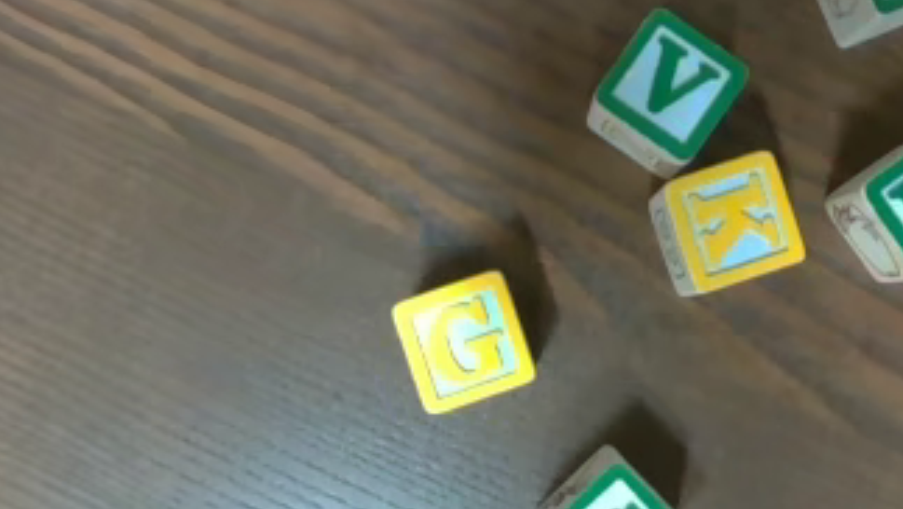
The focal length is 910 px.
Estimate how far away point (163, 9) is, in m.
0.265
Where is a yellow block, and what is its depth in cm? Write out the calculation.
Pixel: (462, 339)
Edges: (444, 286), (483, 397)
Apparent span = √((483 - 444)² + (397 - 286)²) = 118 px
True span ≈ 3.0 cm
Depth = focal length · true span / apparent span = 910 · 3.0 / 118 = 23.1 cm
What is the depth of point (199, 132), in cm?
26.4
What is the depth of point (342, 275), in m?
0.264
